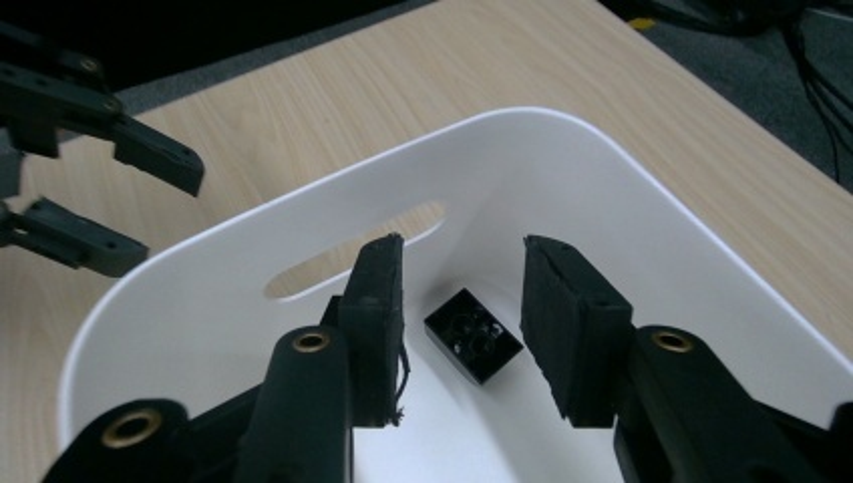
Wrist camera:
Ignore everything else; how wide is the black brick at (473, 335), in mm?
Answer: Just about 32 millimeters.
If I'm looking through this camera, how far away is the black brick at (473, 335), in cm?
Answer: Approximately 23.5 centimeters.
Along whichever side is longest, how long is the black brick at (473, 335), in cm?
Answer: It measures roughly 4.6 centimeters.
